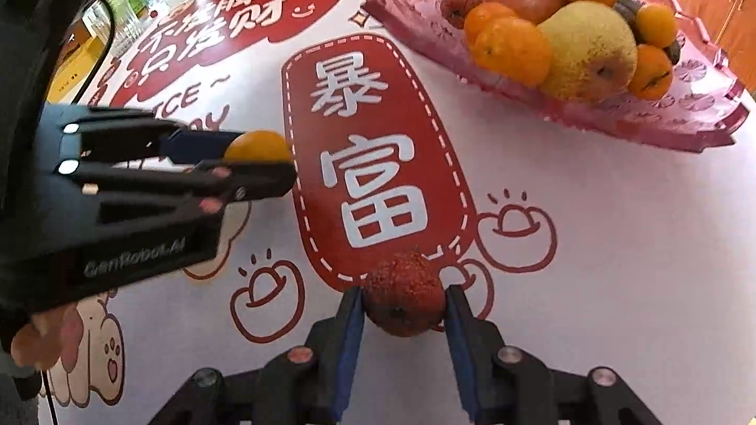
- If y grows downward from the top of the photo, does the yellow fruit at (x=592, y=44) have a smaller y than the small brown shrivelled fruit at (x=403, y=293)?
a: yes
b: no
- a
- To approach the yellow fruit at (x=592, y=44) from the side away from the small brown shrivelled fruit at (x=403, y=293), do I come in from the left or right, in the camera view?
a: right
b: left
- a
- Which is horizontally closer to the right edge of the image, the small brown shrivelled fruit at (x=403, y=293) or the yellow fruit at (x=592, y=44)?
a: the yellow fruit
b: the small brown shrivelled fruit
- a
